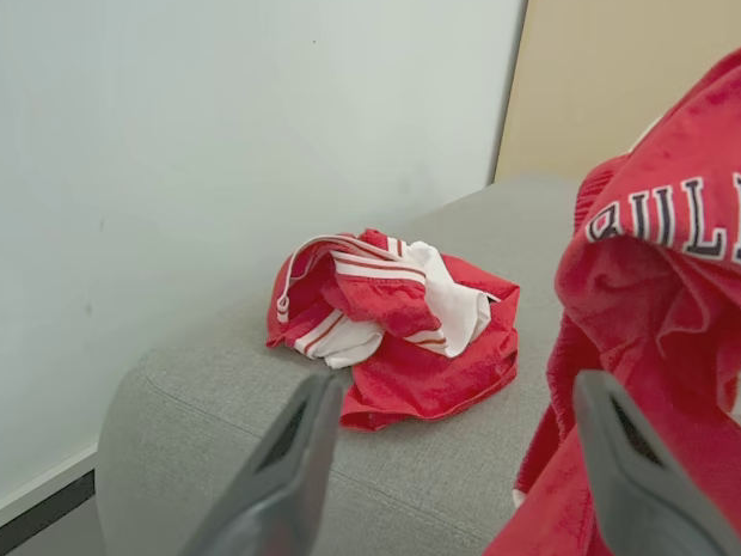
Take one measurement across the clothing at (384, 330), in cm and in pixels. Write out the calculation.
Physical size ≈ 20.1 cm
Endpoints: (268, 328), (515, 333)
Apparent size = √((515 − 268)² + (333 − 328)²) = 247 px
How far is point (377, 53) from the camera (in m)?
0.994
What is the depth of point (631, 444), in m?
0.090
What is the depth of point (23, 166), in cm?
54.7
